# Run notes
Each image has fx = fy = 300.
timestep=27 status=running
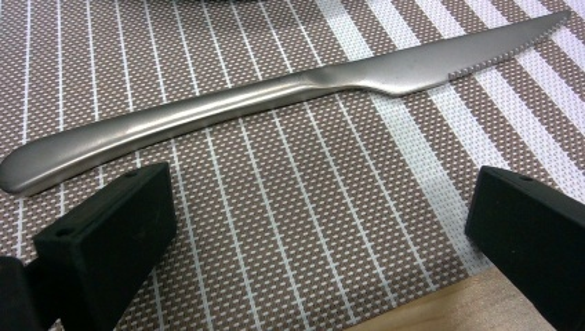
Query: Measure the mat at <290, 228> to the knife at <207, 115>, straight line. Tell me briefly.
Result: Approximately 5.0 cm.
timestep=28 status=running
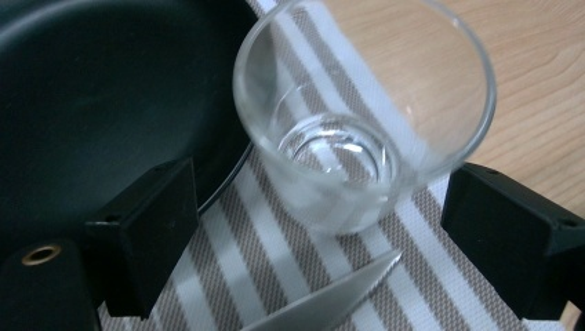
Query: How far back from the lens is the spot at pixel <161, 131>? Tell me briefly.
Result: Looks like 16.9 cm.
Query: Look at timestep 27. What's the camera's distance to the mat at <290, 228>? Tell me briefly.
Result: Estimated at 9.6 cm.
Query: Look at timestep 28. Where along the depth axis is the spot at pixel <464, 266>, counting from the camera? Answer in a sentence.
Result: That's 14.5 cm.
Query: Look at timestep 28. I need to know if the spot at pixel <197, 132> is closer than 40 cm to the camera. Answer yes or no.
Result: Yes.
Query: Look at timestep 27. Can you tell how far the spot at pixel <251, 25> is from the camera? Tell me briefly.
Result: About 13.5 cm.
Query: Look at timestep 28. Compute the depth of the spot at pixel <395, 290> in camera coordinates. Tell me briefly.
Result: Depth: 14.1 cm.
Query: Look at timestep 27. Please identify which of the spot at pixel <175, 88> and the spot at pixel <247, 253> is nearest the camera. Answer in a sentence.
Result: That would be the spot at pixel <247, 253>.
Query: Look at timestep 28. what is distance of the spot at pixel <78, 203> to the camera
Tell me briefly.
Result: Looks like 15.3 cm.
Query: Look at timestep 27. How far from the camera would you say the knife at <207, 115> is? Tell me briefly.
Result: Somewhere near 10.8 cm.
